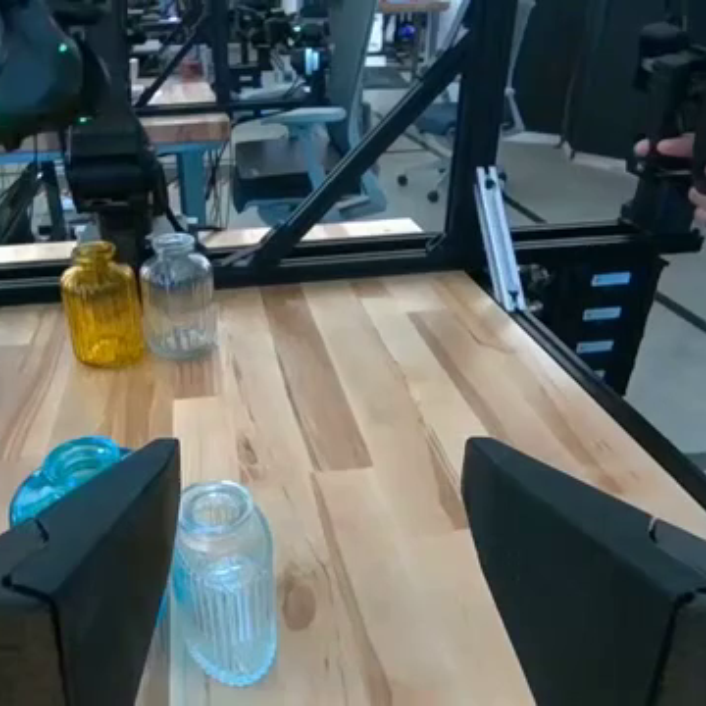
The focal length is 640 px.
[INFO] the amber vase located at x=97, y=283 grip opening: 59 millimetres
[INFO] the amber vase located at x=97, y=283 max extent: 103 millimetres
